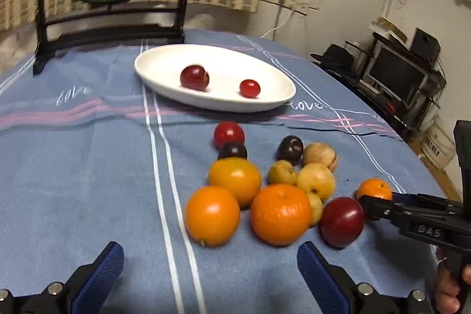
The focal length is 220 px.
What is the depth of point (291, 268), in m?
0.144
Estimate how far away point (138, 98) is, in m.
0.270
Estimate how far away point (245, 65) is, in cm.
38.2
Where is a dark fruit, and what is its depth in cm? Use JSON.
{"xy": [290, 150], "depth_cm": 21.2}
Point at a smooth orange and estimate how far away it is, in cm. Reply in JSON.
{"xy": [282, 214], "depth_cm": 13.6}
